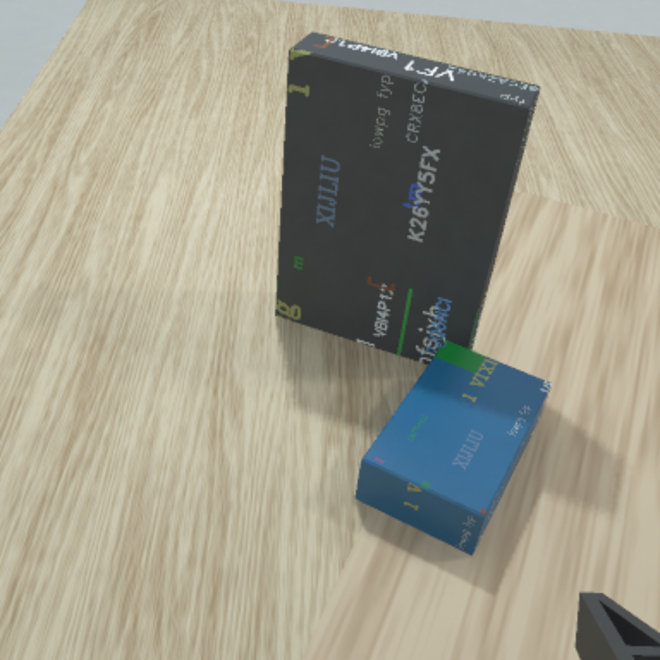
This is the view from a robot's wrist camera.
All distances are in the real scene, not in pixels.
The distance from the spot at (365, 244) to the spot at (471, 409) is 3 in.
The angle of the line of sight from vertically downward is 50 deg.
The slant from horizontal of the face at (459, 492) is 1 deg.
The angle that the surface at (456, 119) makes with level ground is 90 deg.
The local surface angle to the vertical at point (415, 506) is 0 deg.
